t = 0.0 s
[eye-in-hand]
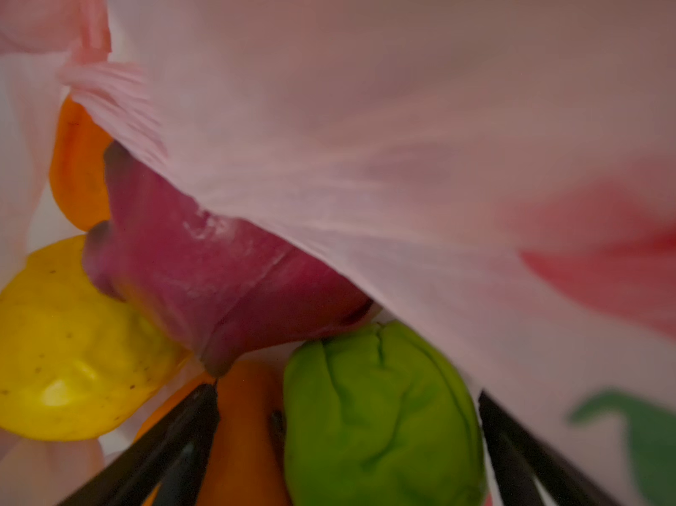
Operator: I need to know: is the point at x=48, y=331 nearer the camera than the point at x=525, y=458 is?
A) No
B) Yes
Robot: A
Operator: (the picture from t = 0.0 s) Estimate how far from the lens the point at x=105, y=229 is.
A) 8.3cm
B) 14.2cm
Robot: A
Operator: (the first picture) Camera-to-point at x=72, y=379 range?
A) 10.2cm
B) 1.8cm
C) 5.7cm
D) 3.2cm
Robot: A
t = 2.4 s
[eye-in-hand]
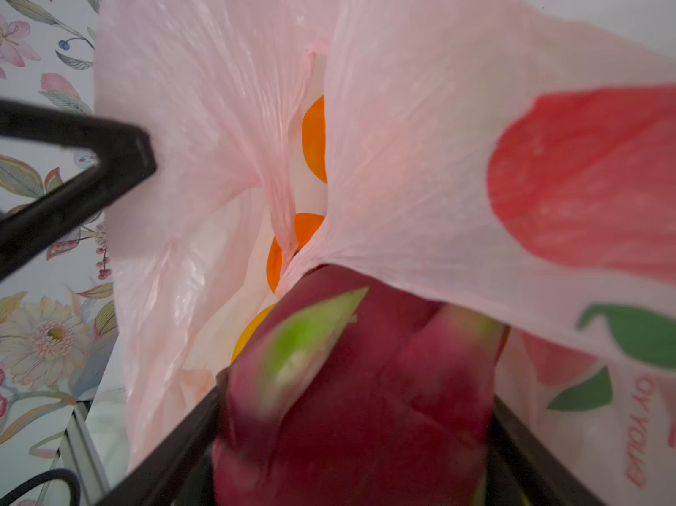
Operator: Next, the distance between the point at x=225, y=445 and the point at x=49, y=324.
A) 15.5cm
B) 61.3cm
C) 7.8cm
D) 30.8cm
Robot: B
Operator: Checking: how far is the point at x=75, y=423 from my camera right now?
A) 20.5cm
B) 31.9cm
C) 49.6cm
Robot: C
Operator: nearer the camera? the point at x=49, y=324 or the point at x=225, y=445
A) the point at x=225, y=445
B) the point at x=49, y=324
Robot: A
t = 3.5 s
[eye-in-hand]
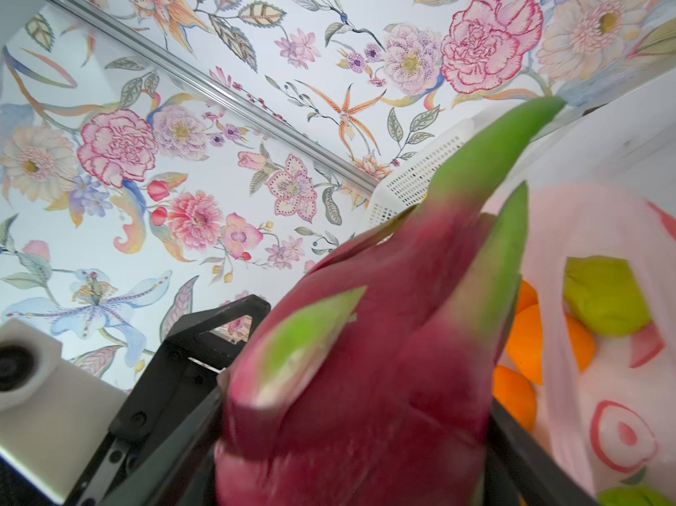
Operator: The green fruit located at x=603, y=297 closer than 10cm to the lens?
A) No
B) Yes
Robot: A
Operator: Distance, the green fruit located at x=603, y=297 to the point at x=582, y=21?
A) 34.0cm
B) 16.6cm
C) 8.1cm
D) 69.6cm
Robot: A
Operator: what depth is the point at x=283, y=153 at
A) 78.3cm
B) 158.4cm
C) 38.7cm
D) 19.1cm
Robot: A
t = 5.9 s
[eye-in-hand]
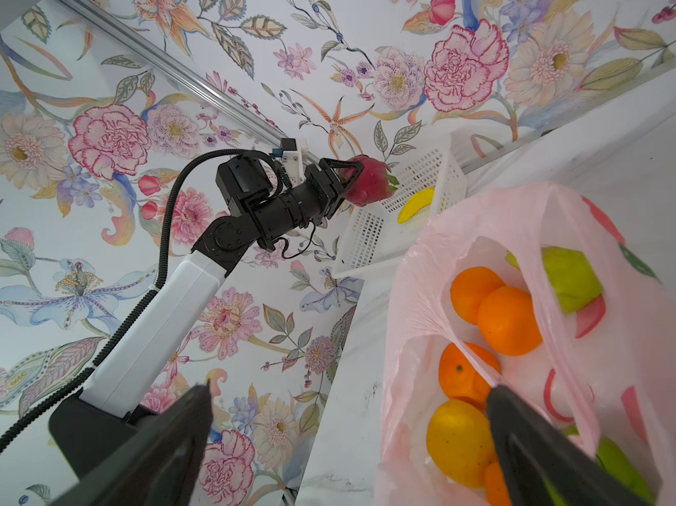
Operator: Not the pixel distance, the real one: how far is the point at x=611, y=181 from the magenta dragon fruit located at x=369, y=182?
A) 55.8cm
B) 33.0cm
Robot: B
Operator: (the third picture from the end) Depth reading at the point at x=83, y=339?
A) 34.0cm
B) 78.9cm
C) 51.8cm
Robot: C
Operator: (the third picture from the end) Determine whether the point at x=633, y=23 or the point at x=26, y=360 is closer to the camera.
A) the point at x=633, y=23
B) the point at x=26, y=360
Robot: A
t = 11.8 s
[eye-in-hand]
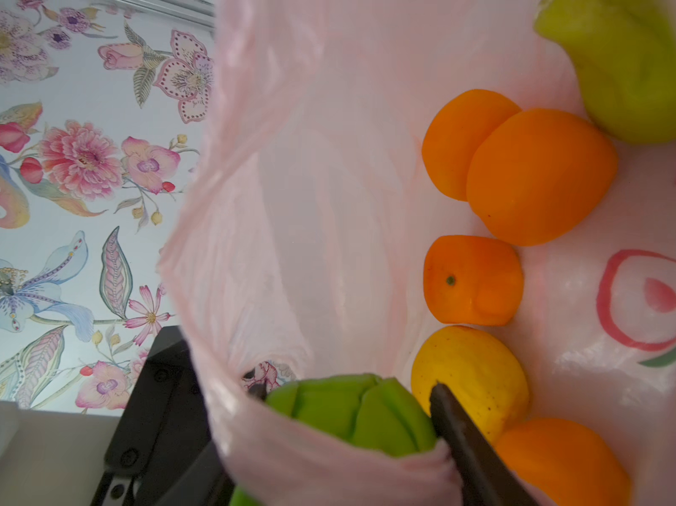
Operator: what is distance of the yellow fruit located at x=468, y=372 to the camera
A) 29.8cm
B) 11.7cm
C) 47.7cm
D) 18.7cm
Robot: D
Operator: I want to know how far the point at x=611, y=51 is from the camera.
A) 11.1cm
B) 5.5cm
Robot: A
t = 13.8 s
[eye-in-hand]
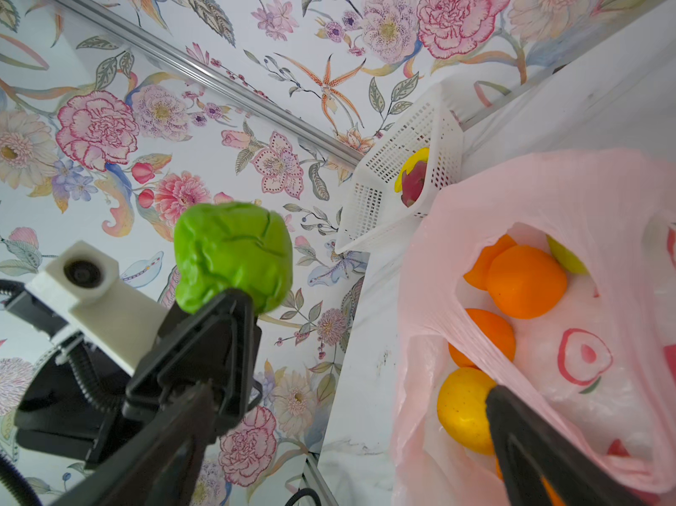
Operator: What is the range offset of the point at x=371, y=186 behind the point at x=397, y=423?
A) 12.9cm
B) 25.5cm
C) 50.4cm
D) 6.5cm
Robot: C
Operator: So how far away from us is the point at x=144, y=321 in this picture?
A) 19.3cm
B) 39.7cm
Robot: A
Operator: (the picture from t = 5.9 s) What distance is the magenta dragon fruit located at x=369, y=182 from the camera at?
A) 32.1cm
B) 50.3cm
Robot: B
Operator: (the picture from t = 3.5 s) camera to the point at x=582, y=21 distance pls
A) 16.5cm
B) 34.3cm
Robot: B
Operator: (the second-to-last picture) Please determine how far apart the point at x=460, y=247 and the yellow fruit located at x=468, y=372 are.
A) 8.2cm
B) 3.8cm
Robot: A
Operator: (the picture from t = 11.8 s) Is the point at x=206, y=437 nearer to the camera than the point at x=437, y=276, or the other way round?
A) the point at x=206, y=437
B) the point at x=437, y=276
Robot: A
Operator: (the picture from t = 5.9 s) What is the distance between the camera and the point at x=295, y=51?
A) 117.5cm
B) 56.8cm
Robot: B
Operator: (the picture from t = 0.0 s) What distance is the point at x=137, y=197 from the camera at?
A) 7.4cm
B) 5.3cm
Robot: A
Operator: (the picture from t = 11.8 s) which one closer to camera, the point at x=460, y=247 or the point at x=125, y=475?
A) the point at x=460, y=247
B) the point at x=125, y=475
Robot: B
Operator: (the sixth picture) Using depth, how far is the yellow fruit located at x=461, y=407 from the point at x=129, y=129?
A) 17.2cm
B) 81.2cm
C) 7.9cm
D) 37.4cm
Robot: B
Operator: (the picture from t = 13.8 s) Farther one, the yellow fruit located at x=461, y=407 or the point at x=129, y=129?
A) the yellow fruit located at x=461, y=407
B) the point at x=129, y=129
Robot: B
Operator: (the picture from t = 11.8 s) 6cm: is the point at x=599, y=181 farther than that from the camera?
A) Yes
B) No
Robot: A
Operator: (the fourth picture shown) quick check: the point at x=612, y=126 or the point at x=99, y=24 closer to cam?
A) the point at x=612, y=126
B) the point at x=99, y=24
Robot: A
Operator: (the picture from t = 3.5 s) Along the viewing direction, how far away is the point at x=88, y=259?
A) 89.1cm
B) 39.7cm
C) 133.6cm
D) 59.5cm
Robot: D
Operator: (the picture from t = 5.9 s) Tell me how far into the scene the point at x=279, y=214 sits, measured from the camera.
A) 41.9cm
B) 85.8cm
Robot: A
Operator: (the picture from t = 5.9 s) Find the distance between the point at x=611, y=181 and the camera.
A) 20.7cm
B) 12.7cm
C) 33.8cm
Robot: C
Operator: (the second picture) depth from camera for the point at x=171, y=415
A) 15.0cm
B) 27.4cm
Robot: A
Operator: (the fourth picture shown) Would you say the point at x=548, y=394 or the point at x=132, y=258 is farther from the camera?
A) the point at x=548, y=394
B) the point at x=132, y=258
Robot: B
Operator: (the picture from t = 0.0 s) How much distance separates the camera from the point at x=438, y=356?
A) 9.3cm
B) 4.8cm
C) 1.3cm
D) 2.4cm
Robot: A
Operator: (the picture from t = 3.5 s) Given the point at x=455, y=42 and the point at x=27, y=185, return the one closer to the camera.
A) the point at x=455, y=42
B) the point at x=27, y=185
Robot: A
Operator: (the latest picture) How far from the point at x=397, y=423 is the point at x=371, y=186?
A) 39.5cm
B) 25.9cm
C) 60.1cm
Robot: C
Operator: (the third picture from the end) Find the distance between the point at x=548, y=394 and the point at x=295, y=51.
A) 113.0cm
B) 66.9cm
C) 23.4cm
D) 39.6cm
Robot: B
